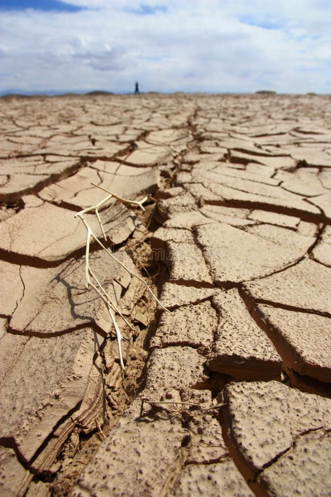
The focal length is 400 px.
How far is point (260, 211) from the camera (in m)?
0.75
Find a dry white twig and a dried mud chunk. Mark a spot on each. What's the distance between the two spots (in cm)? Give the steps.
Dry white twig: at (91, 274), depth ≈ 56.4 cm
Dried mud chunk: at (67, 294), depth ≈ 54.5 cm
Gap in the image plane ≈ 3.8 cm
Depth gap = 56.4 − 54.5 = 1.9 cm
Straight-line distance = √(gap in the image plane² + depth gap²) = √(3.8² + 1.9²) = 4.2 cm
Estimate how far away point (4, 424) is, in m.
0.39
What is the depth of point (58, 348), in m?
0.46
